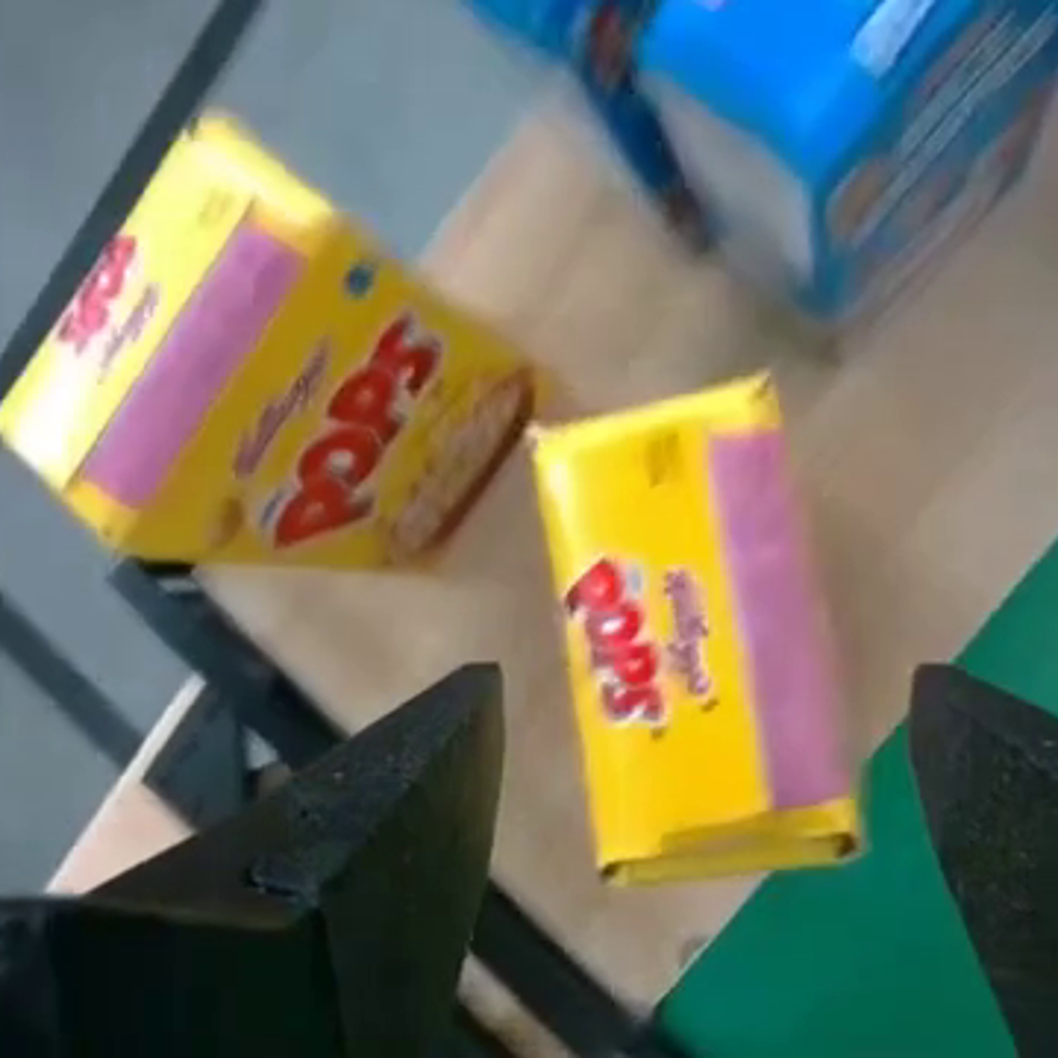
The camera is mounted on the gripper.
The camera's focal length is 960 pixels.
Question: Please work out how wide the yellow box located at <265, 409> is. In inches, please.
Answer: 2.8 in

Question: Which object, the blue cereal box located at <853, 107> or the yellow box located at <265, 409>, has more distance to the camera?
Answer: the yellow box

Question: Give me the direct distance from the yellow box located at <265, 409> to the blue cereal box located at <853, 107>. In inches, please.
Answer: 4.6 in

